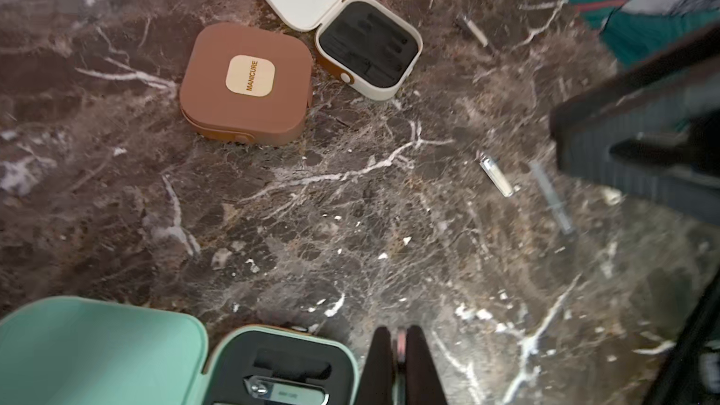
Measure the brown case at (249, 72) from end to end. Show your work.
Real size ≈ 11.2 cm
Opposite edges: (236, 141), (259, 29)
Size in the image = √((259 - 236)² + (141 - 29)²) = 114 px
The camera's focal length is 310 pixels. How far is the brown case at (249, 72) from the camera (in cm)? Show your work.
Depth = focal length × real size / size in the image = 310 × 11.2 / 114 = 30.5 cm
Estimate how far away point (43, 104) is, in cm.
26.4
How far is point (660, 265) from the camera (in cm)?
39.3
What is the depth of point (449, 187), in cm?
34.8
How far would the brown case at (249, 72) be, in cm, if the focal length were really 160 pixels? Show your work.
Depth = focal length × real size / size in the image = 160 × 11.2 / 114 = 15.7 cm
